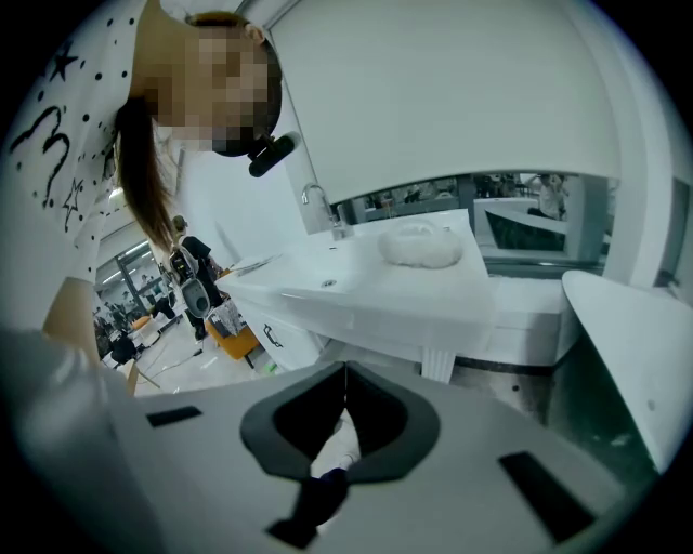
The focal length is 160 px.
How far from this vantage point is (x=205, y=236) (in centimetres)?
214.2

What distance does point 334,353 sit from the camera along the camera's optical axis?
0.464 meters

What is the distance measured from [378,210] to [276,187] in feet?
2.854

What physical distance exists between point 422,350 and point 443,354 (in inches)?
1.26

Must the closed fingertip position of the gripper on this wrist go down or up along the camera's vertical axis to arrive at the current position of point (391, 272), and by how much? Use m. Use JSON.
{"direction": "up", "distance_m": 0.066}

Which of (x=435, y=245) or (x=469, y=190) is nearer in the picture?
(x=435, y=245)

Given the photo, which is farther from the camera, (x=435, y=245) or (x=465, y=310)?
(x=435, y=245)

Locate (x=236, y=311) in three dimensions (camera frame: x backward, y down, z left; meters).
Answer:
(-1.026, 0.231, 0.804)

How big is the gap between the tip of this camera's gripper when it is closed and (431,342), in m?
0.118

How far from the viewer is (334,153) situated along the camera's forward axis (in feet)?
2.428

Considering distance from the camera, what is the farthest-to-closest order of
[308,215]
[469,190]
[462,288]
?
1. [308,215]
2. [469,190]
3. [462,288]

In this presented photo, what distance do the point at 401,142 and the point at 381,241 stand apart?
0.560 meters

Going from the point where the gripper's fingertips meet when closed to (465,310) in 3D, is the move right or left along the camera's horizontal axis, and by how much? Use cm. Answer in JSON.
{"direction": "right", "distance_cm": 12.6}

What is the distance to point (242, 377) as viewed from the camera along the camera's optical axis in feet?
3.522

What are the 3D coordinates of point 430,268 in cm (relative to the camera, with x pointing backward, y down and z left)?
(-27.9, -1.8, -14.7)

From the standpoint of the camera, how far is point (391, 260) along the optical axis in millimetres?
341

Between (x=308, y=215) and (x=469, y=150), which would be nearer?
(x=469, y=150)

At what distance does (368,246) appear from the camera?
0.576 metres

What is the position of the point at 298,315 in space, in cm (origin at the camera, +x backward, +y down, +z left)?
(-30.7, 7.1, 9.9)

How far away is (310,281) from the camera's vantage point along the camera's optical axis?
709mm

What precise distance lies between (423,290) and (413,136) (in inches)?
27.53

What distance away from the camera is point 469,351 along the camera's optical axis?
0.469 ft

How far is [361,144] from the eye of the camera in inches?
25.67

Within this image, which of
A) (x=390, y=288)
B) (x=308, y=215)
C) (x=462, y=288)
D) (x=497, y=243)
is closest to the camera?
(x=462, y=288)

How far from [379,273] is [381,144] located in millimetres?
665

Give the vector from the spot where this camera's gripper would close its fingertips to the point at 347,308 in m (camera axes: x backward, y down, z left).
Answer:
(-0.112, -0.012, -0.004)

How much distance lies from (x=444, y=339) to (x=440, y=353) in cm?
8.2
